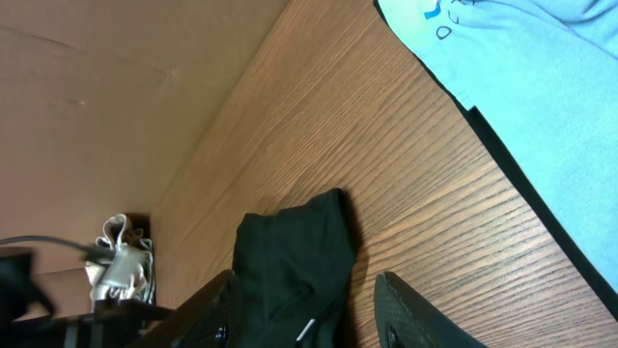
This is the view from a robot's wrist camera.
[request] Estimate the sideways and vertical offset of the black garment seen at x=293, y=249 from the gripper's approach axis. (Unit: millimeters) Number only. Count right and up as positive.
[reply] [-19, -184]
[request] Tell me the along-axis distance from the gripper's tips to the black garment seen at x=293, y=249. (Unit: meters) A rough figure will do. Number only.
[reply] 0.25
